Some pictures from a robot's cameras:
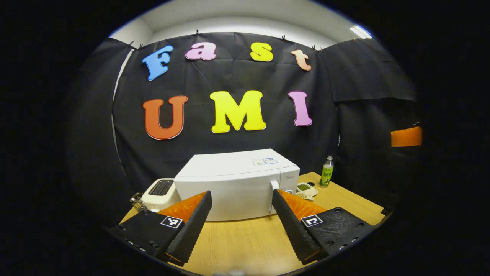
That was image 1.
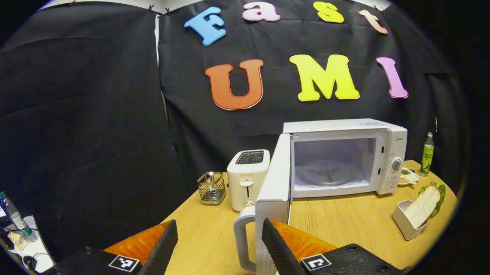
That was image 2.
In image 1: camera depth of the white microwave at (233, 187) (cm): 32.6
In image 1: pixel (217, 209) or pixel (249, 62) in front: pixel (217, 209)
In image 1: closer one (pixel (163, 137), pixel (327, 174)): pixel (327, 174)
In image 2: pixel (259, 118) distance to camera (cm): 82.2
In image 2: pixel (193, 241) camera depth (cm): 32.5
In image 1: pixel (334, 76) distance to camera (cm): 69.1
